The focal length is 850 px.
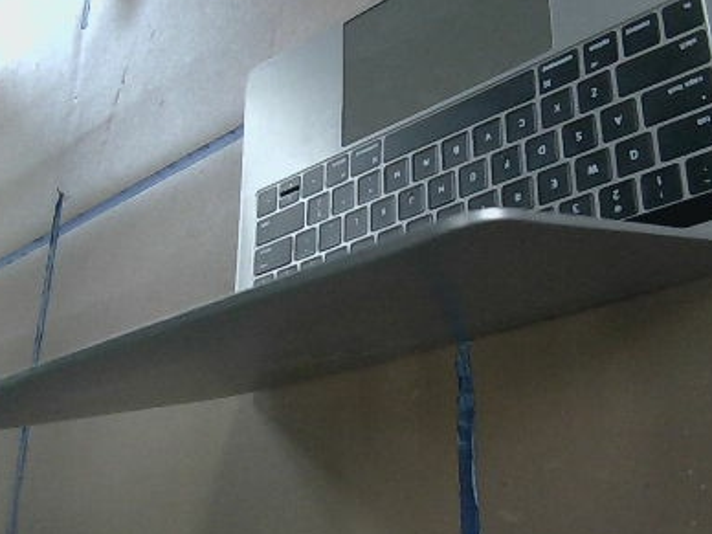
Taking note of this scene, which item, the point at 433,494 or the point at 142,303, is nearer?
the point at 433,494

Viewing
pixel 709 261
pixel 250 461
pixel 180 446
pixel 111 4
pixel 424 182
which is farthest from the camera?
pixel 111 4

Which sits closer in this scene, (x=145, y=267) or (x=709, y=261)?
(x=709, y=261)

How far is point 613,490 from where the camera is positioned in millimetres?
318

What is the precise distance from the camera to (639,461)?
1.031 feet

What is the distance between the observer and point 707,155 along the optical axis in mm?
324

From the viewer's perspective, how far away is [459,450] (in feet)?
1.222

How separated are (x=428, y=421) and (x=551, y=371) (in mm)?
67

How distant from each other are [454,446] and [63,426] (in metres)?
0.343

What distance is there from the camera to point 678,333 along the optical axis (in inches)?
12.57

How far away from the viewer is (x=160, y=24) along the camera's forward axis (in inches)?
27.32

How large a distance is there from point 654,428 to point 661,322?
0.042 meters

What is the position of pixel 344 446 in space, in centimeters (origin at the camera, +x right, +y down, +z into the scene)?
(-0.6, 8.9, 42.1)

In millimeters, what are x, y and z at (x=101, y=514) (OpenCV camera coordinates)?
(-160, 157, 545)

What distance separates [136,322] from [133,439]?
82mm

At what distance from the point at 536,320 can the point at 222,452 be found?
22.1 centimetres

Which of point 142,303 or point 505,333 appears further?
point 142,303

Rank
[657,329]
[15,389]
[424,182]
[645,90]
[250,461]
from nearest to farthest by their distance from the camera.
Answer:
[15,389] → [657,329] → [645,90] → [424,182] → [250,461]

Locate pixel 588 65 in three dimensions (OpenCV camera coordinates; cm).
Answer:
(10.4, -9.1, 37.8)

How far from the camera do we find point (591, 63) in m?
0.377

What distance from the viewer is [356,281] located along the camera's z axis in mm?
167

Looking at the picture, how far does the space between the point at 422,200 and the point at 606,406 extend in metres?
0.144

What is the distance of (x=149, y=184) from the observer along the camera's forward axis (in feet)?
2.068
